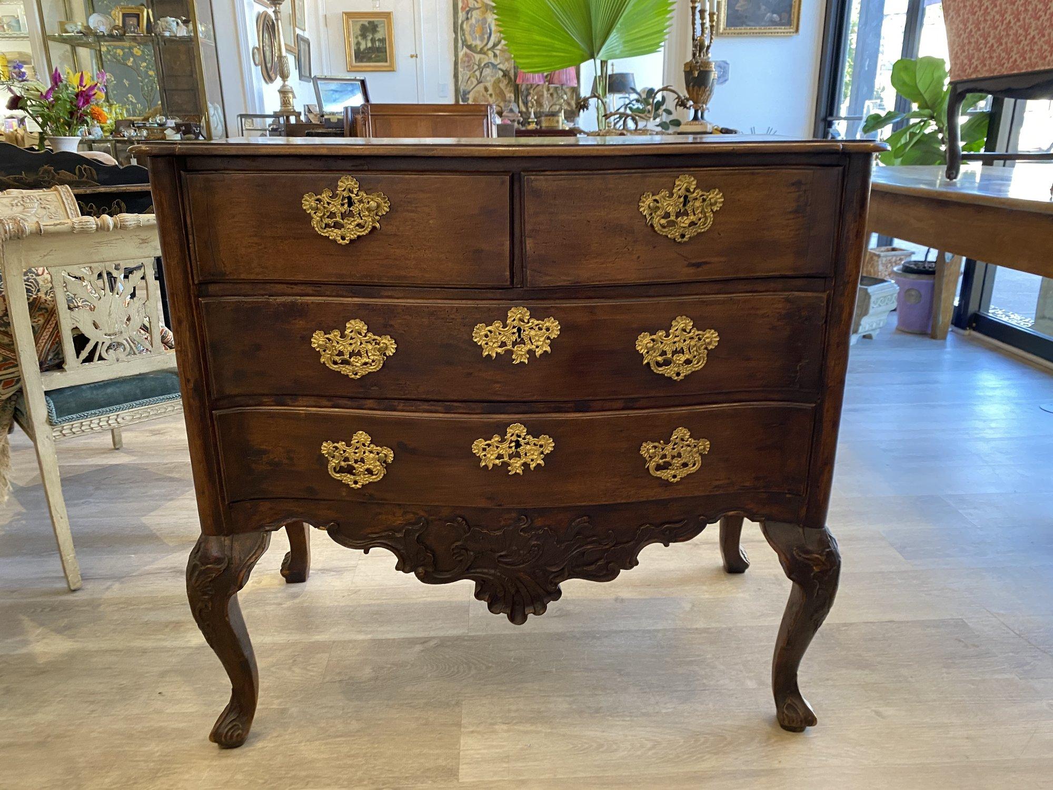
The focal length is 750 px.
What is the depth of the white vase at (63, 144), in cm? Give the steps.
Edge pixels: (46, 139), (80, 140)
Actual size ~ 14.4 cm
Size in the image = sqrt((80 - 46)**2 + (140 - 139)**2) = 34 px
Distance = focal length * actual size / size in the image = 750 * 14.4 / 34 = 317.6 cm
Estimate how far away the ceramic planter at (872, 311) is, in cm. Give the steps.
Edge pixels: (879, 278), (869, 339)
Actual size ~ 28.5 cm
Size in the image = sqrt((879 - 869)**2 + (339 - 278)**2) = 62 px
Distance = focal length * actual size / size in the image = 750 * 28.5 / 62 = 344.8 cm
